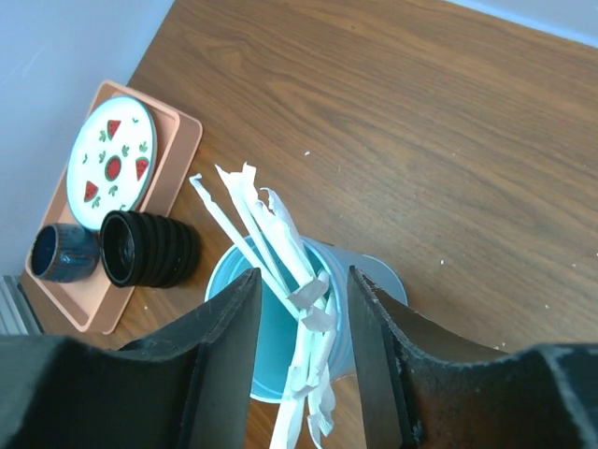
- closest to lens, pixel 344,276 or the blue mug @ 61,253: Pixel 344,276.
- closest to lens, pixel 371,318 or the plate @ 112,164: Pixel 371,318.
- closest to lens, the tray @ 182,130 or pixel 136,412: Pixel 136,412.
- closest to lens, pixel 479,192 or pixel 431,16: Pixel 479,192.
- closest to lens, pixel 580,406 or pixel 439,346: Pixel 580,406.
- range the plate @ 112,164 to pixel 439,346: 59.6 cm.
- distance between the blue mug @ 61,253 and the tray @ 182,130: 23.6 cm.
